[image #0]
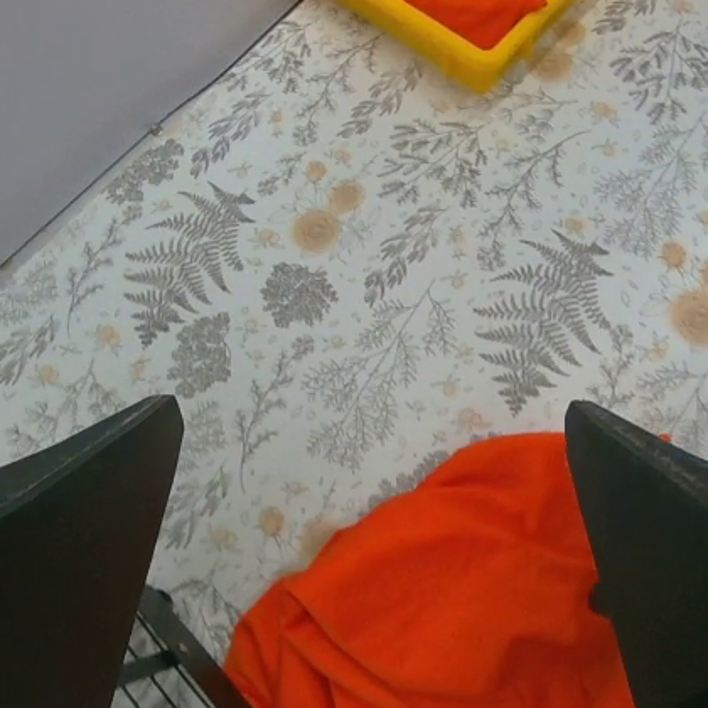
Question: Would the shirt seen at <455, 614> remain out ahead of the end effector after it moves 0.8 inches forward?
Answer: yes

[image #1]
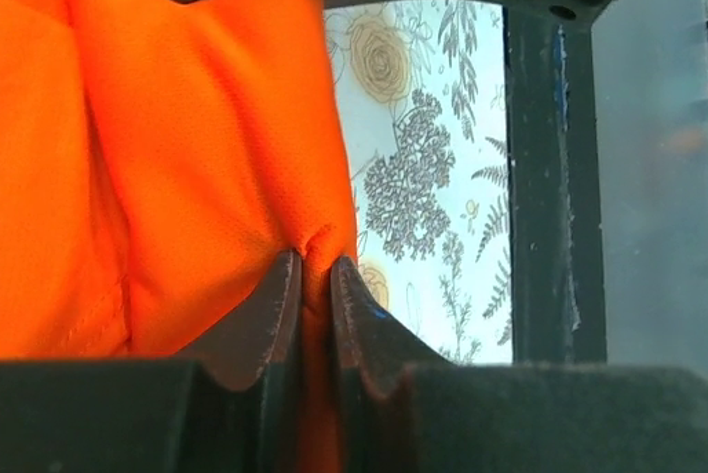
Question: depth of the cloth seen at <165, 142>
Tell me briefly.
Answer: Approximately 5.5 inches.

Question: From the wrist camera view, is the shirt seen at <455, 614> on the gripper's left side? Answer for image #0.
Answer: no

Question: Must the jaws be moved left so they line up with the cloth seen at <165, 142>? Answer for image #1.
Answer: yes

